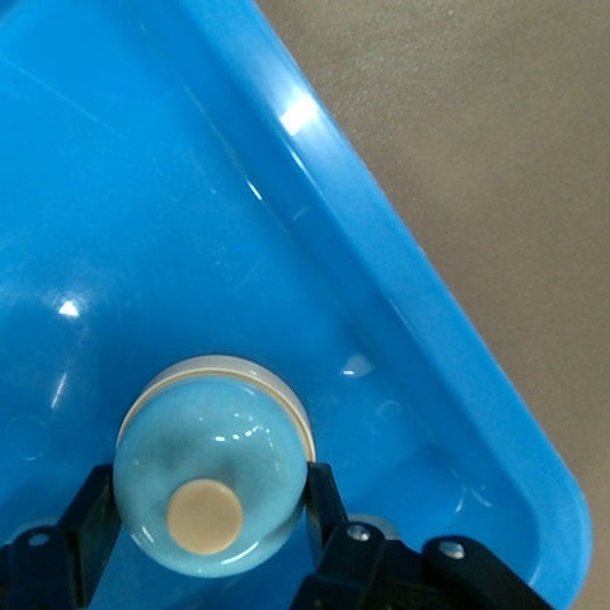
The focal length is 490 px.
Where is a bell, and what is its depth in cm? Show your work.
Location: (211, 464)
Edge pixels: (183, 573), (239, 359)
Size in the image = sqrt((239 - 183)^2 + (573 - 359)^2) = 221 px
Physical size: about 6.3 cm
Depth = focal length * physical size / size in the image = 490 * 6.3 / 221 = 14.0 cm
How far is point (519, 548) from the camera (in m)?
0.143
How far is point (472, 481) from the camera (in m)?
0.156
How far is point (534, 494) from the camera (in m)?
0.135
